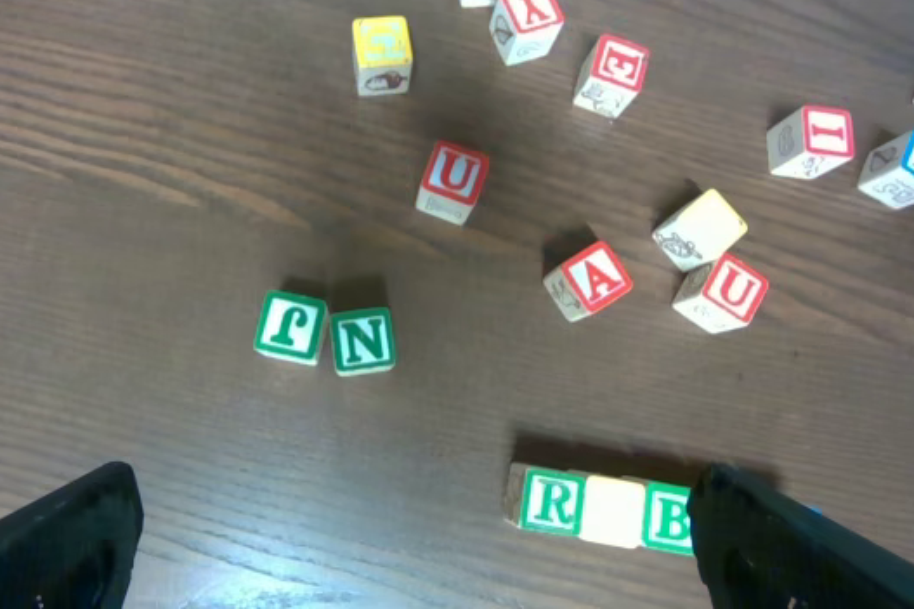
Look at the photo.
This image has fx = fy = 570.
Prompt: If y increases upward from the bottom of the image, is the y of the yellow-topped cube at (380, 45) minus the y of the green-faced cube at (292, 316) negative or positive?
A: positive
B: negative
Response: A

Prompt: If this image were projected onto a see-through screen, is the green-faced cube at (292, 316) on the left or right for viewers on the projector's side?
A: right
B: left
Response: B

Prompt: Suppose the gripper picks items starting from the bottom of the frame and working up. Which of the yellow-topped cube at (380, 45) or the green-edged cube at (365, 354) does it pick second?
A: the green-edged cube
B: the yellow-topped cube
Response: B

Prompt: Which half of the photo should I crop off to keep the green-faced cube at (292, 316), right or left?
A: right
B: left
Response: A

